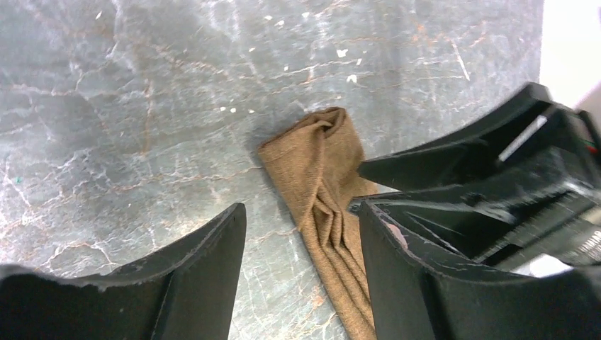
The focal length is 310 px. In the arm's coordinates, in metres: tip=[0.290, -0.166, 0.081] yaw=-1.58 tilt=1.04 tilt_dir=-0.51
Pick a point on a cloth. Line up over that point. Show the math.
Cloth: at (312, 157)
Where the gripper would land: (232, 196)
Gap right in the picture ≈ 0.047 m
Gap up in the picture ≈ 0.026 m
Picture right, in the arm's axes = (cos(yaw), sin(yaw)) = (cos(-1.58), sin(-1.58)) = (-0.009, -1.000)
Picture up, in the arm's axes = (-sin(yaw), cos(yaw)) = (1.000, -0.009)
Move = gap right * picture right + gap up * picture up = 0.047 * (-0.009, -1.000) + 0.026 * (1.000, -0.009) = (0.026, -0.047) m
Target = tip + move = (0.290, -0.166) + (0.026, -0.047) = (0.316, -0.213) m
Distance to move = sqrt(0.026^2 + (-0.047)^2) = 0.054 m
Lined up to begin with (within 0.02 m)? 0.054 >= 0.02, so no
